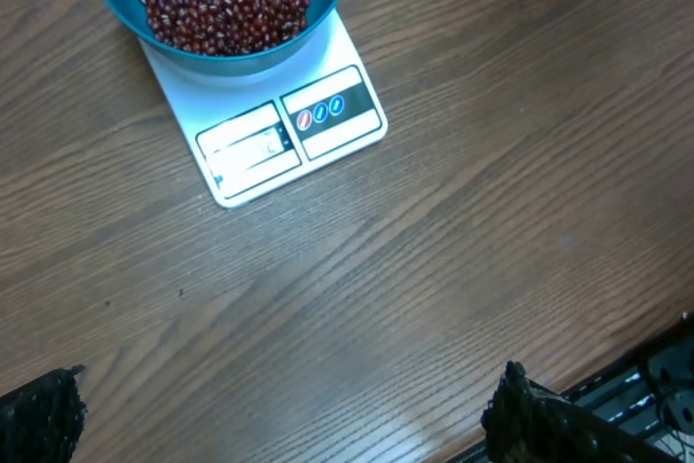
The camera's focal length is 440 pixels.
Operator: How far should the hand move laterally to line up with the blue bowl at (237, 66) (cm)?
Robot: left by 3.6
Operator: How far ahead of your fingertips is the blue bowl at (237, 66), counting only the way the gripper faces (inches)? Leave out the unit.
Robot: 9.1
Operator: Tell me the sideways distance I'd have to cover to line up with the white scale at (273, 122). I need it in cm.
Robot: left by 1.6
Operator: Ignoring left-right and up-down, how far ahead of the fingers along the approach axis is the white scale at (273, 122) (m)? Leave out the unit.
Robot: 0.276
